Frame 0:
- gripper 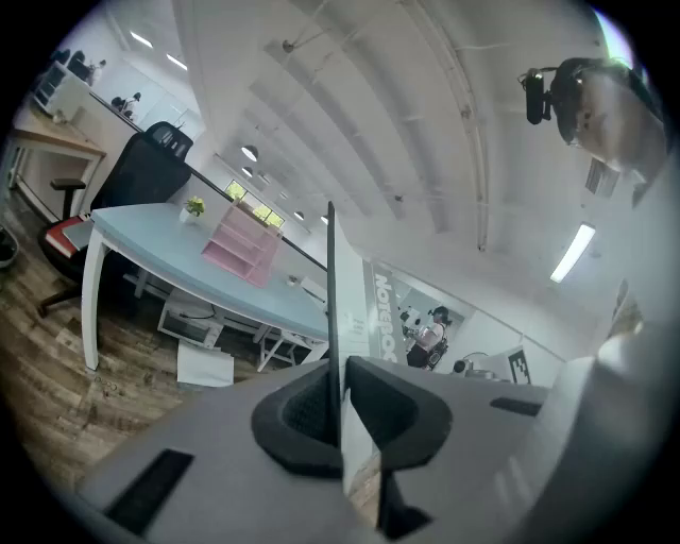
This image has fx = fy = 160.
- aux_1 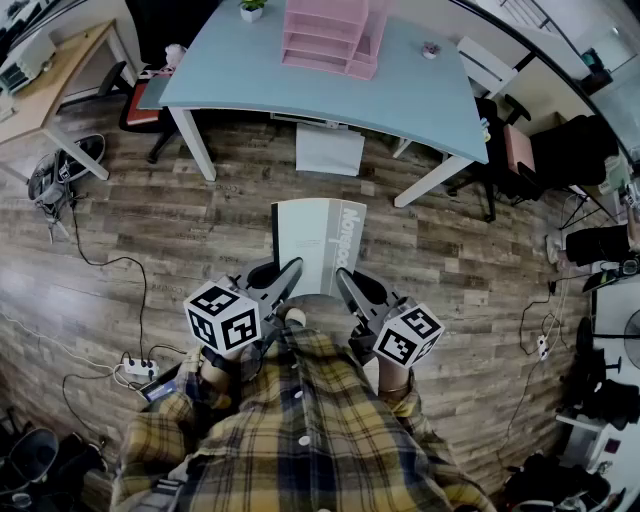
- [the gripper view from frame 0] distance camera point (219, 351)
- 0.96 m
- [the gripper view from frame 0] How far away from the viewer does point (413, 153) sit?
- 2.36 m
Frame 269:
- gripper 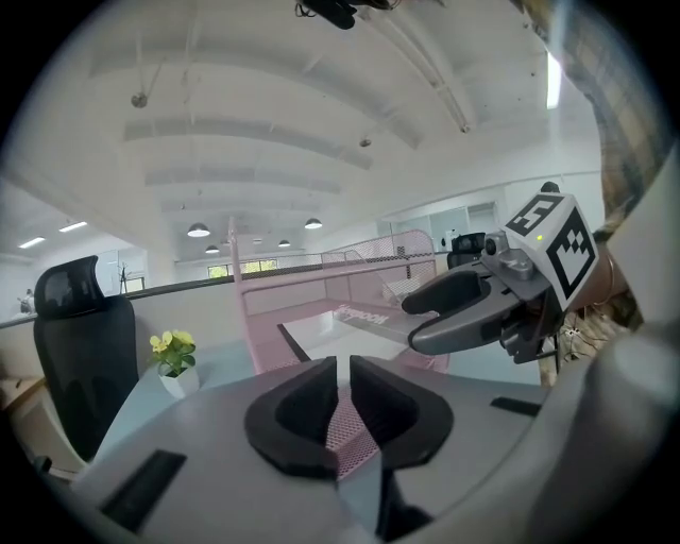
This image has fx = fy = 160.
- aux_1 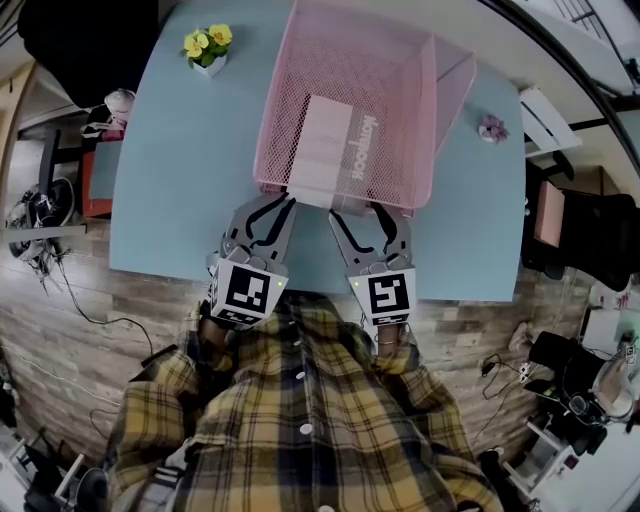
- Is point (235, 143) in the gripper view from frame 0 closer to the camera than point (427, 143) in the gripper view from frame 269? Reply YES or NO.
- NO
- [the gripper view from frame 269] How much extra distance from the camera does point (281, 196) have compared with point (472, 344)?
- 4.23 m
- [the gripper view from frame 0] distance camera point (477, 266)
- 2.93 m
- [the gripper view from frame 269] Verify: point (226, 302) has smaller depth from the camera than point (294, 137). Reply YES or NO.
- YES
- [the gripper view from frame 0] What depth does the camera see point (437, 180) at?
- 2.61 m
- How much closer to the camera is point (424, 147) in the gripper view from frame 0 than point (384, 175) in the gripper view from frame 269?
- 1.54 m
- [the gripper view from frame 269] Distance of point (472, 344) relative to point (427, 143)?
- 4.34 m
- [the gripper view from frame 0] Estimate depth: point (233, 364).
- 0.95 m
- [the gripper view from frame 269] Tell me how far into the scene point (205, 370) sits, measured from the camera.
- 0.34 m
